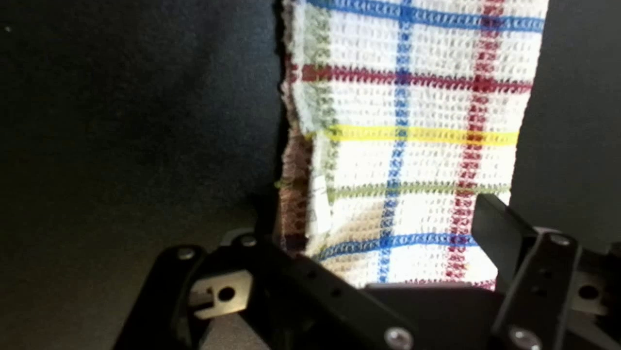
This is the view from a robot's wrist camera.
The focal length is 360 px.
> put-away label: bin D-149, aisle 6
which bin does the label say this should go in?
the label says bin D-149.
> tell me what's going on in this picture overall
a white checked cloth with coloured stripes is lying on a dark surface, and it looks folded over. black gripper parts with metal screws show along the bottom and right of the view.
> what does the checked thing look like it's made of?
it looks like a woven fabric, maybe cotton.
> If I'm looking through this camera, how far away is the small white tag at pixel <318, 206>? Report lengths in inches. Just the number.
6.3
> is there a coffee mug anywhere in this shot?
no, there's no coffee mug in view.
